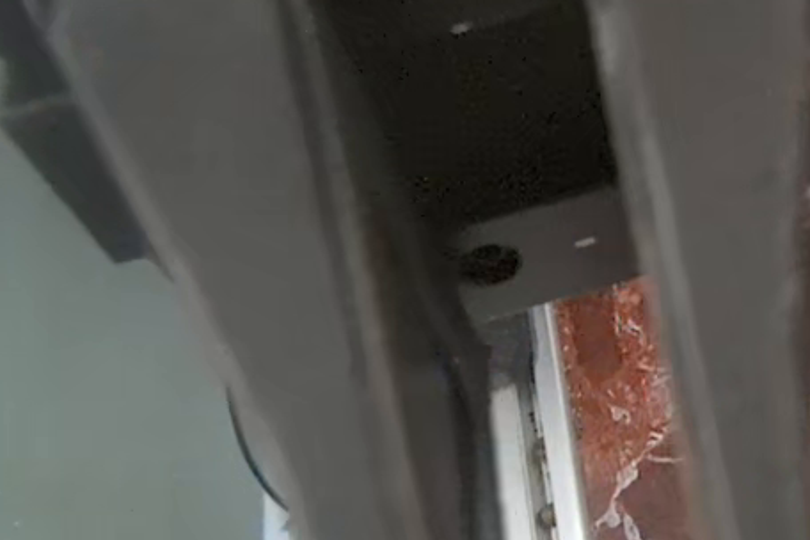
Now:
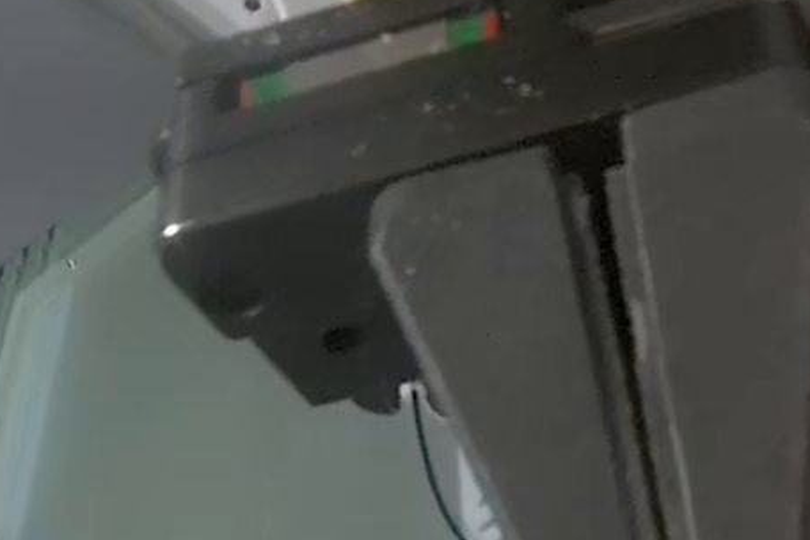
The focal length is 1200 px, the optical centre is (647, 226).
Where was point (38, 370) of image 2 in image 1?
out of view
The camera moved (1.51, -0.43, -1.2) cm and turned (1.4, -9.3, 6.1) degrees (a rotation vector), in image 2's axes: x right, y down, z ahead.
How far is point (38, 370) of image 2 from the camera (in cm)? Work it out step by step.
In image 1: out of view, so can't triangulate
Depth by eye ≈ 83.3 cm
